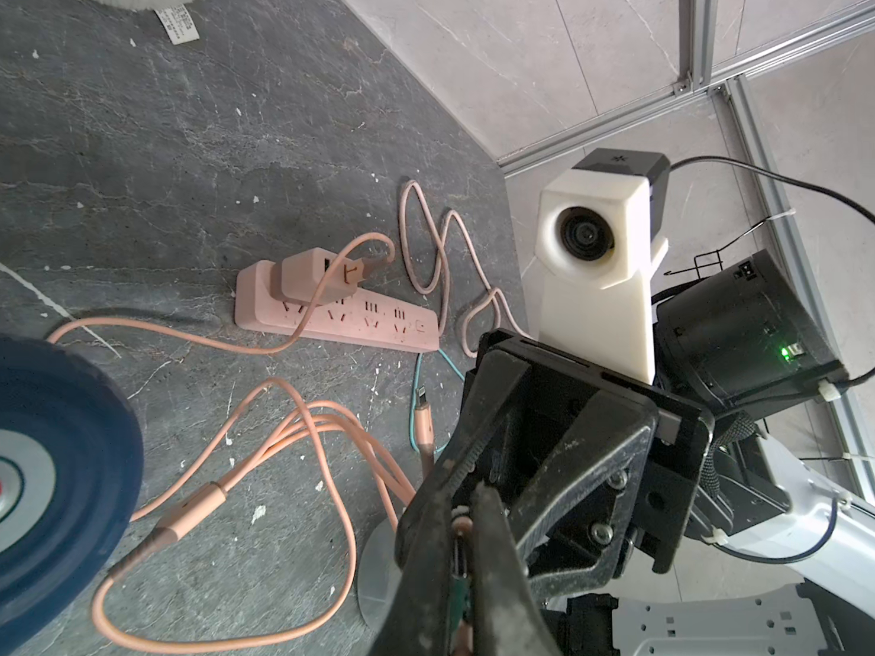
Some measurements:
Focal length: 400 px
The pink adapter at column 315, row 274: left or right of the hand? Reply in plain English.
Horizontally, the pink adapter at column 315, row 274 is offset from the gripper to the left.
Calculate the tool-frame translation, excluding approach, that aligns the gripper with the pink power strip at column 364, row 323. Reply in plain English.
To center the pink power strip at column 364, row 323 on the tool axis, the gripper moves 8.8 centimeters left and 9.4 centimeters down.
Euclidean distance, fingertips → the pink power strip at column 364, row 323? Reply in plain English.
Right now, the pink power strip at column 364, row 323 is 27.5 centimeters from the gripper tips.
